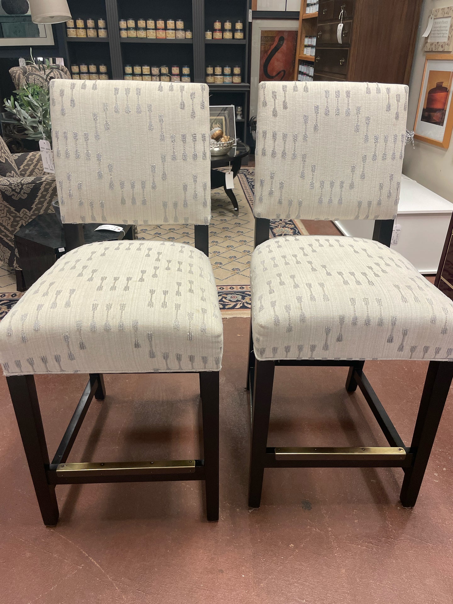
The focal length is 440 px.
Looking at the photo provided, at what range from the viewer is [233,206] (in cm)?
340

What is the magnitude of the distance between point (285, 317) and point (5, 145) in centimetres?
205

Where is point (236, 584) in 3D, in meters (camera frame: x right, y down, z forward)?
(0.02, 0.60, 0.94)

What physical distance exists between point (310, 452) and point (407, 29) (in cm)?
270

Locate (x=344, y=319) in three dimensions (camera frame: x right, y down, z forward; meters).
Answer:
(0.23, 0.03, 0.87)

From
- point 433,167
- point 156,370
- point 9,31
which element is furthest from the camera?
point 9,31

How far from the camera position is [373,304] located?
2.89ft

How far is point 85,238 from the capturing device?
182cm

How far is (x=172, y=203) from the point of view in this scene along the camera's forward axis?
3.81ft

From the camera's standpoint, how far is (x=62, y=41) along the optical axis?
4.17m

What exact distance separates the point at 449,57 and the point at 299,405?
6.76 feet

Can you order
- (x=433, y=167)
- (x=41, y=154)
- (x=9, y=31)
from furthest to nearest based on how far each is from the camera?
(x=9, y=31)
(x=433, y=167)
(x=41, y=154)

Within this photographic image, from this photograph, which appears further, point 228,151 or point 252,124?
point 252,124

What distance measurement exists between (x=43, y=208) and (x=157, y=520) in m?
1.68

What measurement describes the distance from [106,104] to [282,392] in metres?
1.02

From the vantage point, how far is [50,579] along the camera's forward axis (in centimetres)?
94

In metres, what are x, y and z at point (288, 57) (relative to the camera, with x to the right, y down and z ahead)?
(0.66, -2.58, 4.65)

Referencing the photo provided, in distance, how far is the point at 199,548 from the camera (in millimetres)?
1008

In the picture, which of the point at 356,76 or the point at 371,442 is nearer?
the point at 371,442

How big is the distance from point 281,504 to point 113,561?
420mm

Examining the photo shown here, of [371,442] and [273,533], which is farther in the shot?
[371,442]

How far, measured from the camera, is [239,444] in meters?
1.29

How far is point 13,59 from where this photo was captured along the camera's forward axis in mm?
4203
